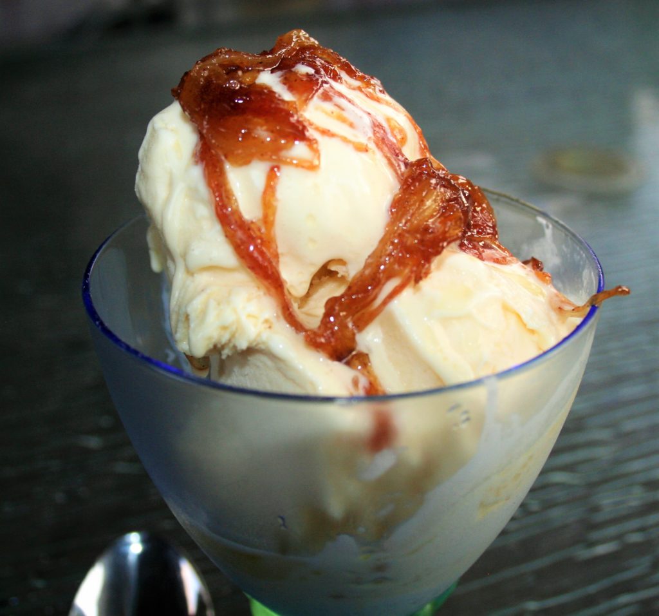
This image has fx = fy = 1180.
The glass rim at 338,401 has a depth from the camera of 0.202 meters.
